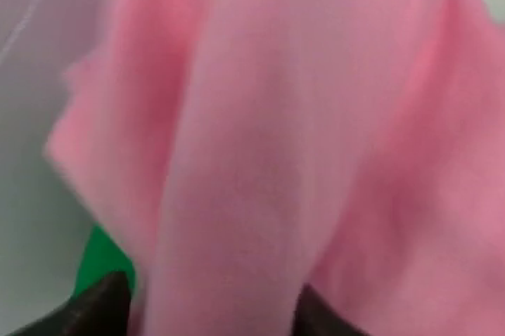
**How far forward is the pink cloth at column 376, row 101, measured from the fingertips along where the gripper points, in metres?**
Around 0.059 m forward.

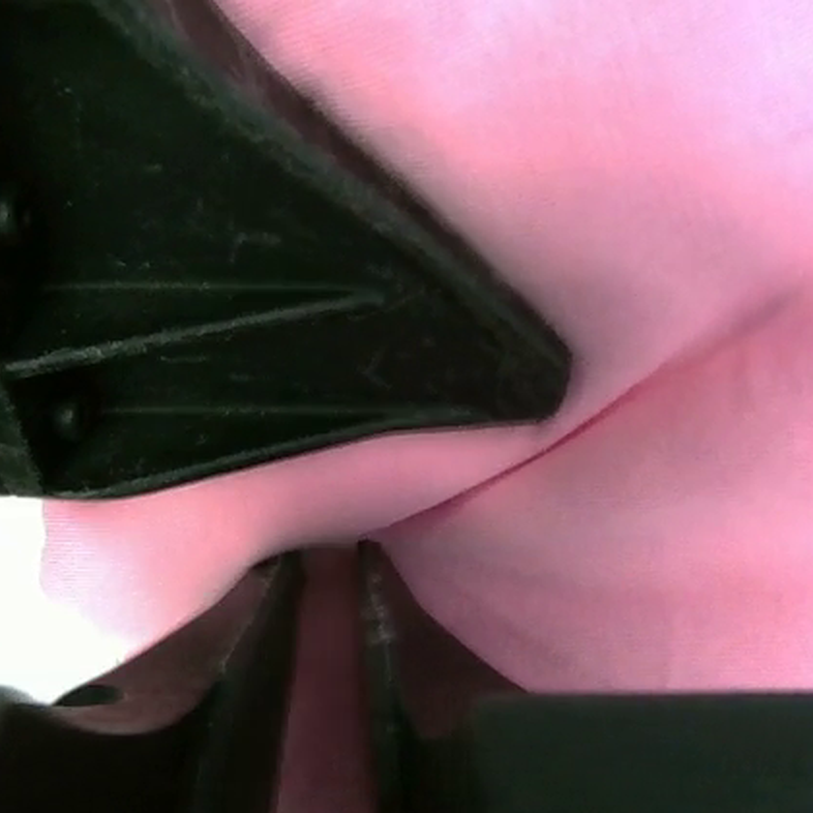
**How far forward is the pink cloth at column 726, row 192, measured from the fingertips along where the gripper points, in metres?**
Around 0.007 m forward.

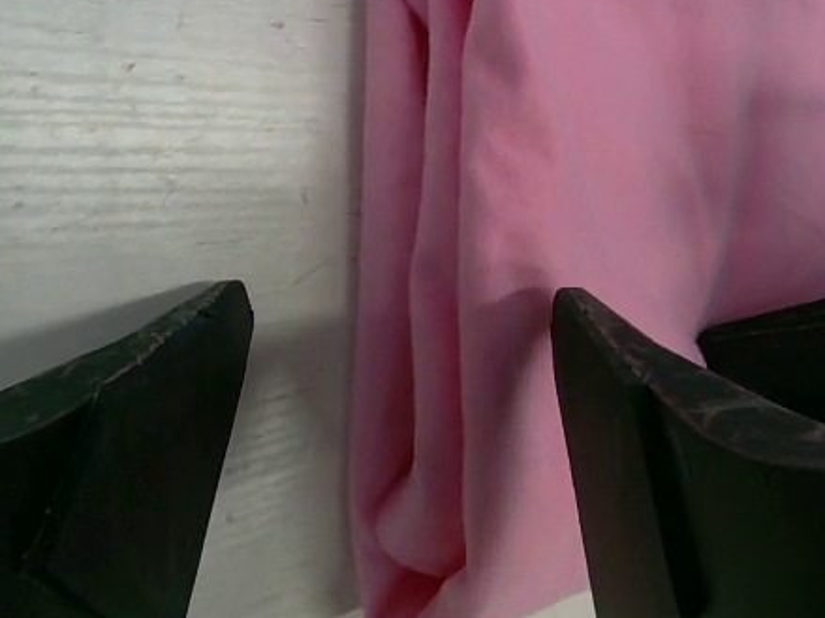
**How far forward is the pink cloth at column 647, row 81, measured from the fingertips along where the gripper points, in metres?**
Around 0.081 m forward.

